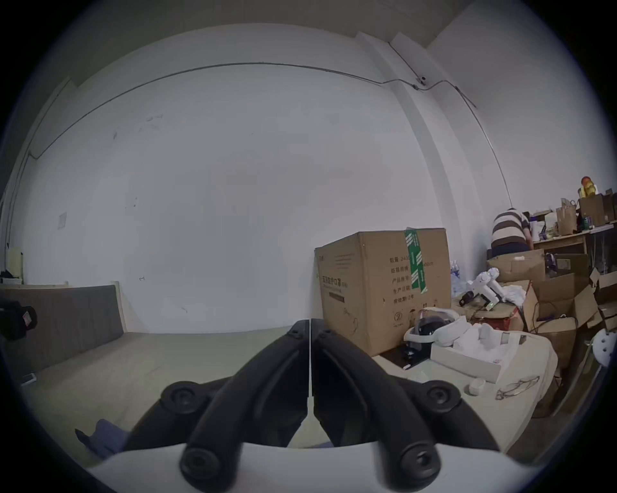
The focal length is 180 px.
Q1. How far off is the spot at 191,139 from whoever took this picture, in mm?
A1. 1105 mm

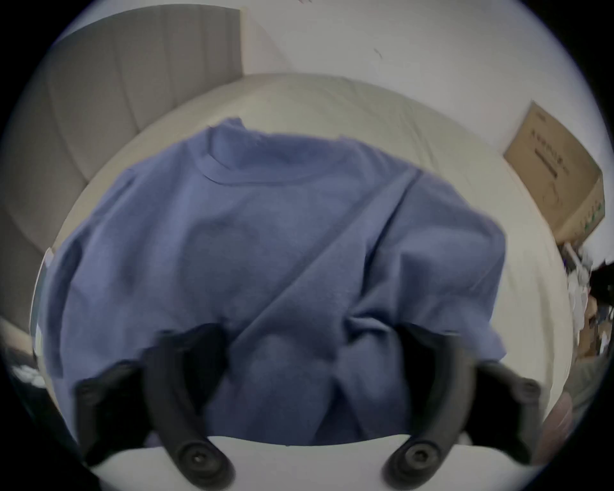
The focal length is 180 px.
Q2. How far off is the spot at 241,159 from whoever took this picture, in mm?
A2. 205 mm

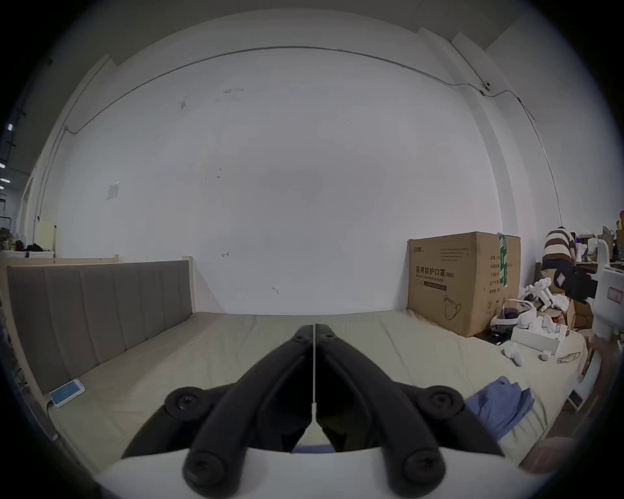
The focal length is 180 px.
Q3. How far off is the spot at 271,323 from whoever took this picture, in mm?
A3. 972 mm

